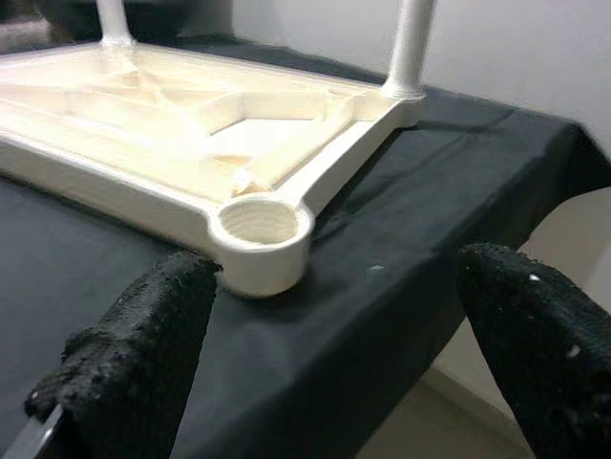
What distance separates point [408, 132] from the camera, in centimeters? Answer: It's roughly 44.8 centimeters from the lens.
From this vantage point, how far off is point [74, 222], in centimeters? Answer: Roughly 25.6 centimeters from the viewpoint.
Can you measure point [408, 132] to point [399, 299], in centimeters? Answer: Close to 27.1 centimeters.
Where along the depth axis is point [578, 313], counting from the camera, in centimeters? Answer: About 6.6 centimeters from the camera.
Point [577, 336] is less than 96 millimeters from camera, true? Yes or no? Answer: yes
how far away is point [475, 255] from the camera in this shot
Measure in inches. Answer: Estimated at 3.7 inches.
